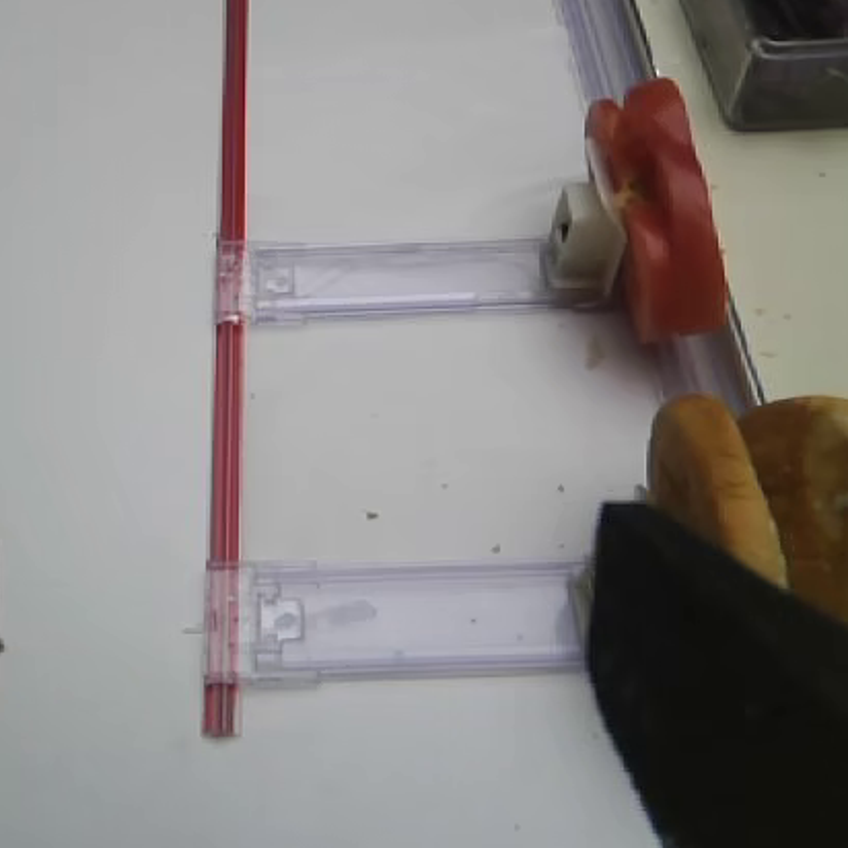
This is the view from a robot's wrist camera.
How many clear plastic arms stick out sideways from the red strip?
Two clear plastic arms stick out from it.
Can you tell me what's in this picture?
A white surface holds a red strip with clear plastic arms reaching toward a red tomato-like slice and some browned bread-like pieces, with a black shape in the lower right corner and part of a dark container at the top right.
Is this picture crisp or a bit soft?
It's a bit soft and grainy, though the main shapes are still easy to make out.
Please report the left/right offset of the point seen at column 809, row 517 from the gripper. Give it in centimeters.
Around 14.3 centimetres right.
